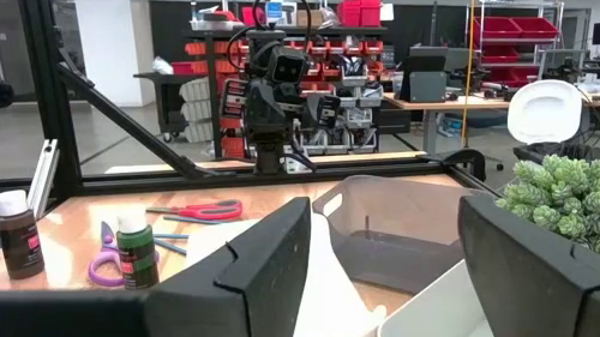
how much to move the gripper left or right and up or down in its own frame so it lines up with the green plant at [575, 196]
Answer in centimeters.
Right by 21 cm, down by 12 cm
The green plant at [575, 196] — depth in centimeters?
37 cm
